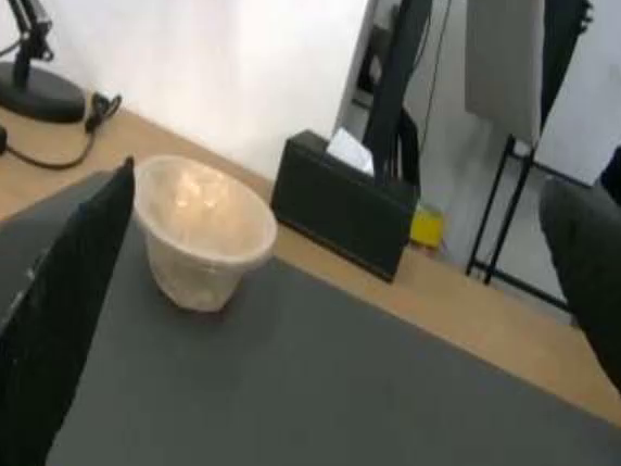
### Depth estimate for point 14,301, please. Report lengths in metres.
Roughly 0.084 m.

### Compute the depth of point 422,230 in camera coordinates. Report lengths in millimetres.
1123 mm, roughly.

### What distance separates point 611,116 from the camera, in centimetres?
Point 611,116 sits about 260.2 cm away.

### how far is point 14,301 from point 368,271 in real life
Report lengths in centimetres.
About 69.2 cm, straight-line.

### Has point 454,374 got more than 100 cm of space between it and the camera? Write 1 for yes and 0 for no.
0

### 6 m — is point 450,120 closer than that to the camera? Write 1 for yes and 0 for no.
1

